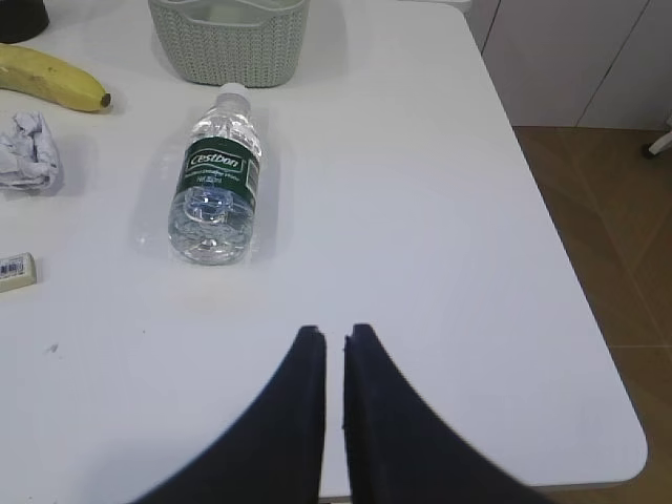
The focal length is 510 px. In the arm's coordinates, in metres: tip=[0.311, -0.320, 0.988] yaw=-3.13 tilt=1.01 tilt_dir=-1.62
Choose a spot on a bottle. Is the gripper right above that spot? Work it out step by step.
Bottle: at (215, 188)
Going straight down, the gripper lands at: (292, 482)
Offset right in the image ≈ -0.063 m
Offset up in the image ≈ 0.184 m
Image right, in the arm's axes = (cos(yaw), sin(yaw)) = (cos(-3.13), sin(-3.13)) = (-1.000, -0.012)
Image up, in the arm's axes = (-sin(yaw), cos(yaw)) = (0.012, -1.000)
Move = offset right * image right + offset up * image up = -0.063 * (-1.000, -0.012) + 0.184 * (0.012, -1.000) = (0.065, -0.183) m
Target = tip + move = (0.311, -0.320) + (0.065, -0.183) = (0.376, -0.503) m
Distance to move = sqrt(0.065^2 + (-0.183)^2) = 0.194 m
Lined up (within 0.02 m)? 0.194 >= 0.02, so no
